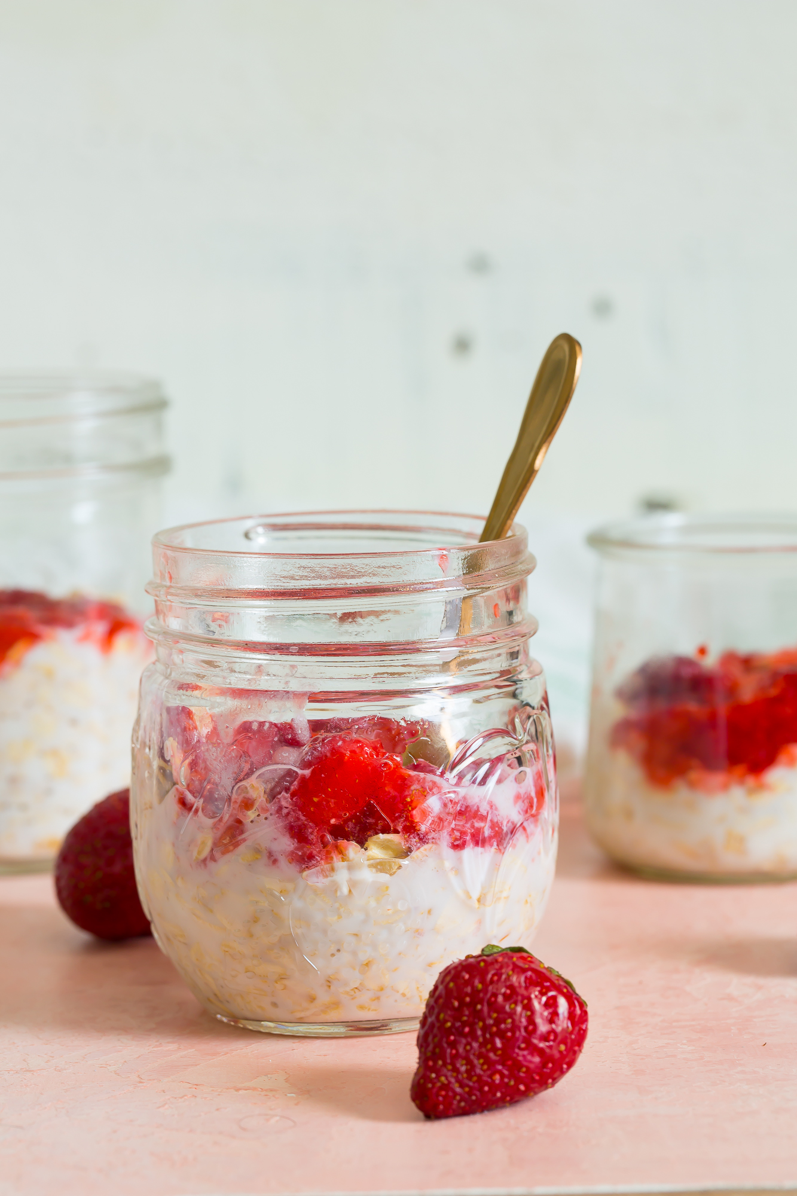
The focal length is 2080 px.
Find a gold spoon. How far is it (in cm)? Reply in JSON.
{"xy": [530, 445], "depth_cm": 40.2}
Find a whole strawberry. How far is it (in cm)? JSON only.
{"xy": [495, 1033], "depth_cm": 35.1}
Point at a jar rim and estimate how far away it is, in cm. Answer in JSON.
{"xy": [330, 552], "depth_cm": 40.4}
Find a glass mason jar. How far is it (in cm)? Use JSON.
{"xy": [340, 762], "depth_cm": 37.2}
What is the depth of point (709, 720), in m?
0.478
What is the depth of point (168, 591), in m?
0.398
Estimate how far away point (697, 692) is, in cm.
48.0
